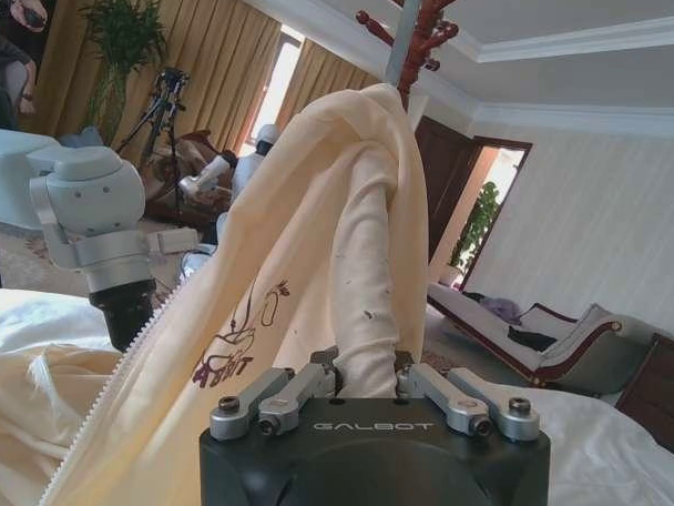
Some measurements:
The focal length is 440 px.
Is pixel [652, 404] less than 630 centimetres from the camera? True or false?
true

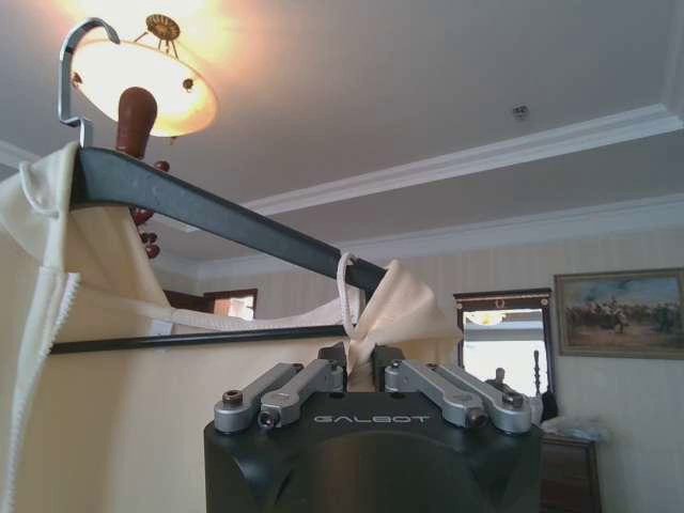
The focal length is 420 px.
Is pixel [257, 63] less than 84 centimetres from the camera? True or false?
false

